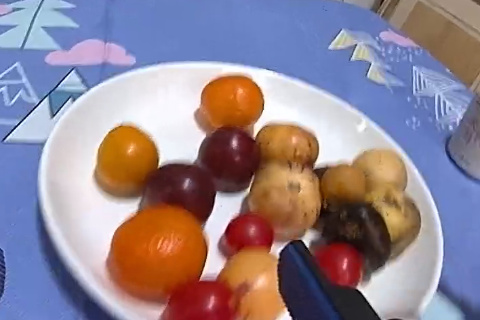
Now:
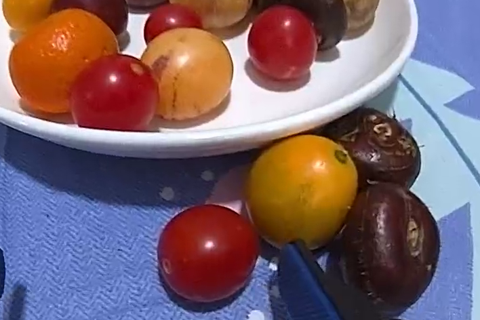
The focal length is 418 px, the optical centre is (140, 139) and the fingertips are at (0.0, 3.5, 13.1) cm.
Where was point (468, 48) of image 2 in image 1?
[471, 269]
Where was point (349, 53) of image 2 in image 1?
[378, 284]
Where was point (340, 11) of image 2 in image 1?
[386, 254]
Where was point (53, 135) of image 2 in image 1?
out of view
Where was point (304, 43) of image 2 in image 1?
[353, 283]
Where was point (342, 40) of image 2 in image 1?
[378, 272]
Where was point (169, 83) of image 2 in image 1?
[246, 306]
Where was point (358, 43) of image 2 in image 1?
[389, 275]
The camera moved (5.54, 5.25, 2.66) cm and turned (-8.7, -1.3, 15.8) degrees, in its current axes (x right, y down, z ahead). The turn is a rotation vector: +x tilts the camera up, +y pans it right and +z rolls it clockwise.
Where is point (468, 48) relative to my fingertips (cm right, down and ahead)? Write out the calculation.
Same point in image 1: (471, 269)
Lens distortion: too large to triangulate
Estimated depth ≈ 19.7 cm
Right of the camera ≈ 20.5 cm
Down from the camera ≈ -5.7 cm
Offset = (right, down, depth) - fingertips = (20.5, -5.7, 19.7) - (0.0, 3.5, 13.1) = (20.5, -9.2, 6.6) cm
Between the fingers? no
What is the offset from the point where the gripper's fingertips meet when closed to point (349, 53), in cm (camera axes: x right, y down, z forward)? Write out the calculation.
Same point in image 1: (378, 284)
Lens distortion: too large to triangulate
Estimated depth ≈ 18.7 cm
Right of the camera ≈ 10.4 cm
Down from the camera ≈ -4.3 cm
Offset = (right, down, depth) - fingertips = (10.4, -4.3, 18.7) - (0.0, 3.5, 13.1) = (10.4, -7.8, 5.6) cm
Between the fingers? no
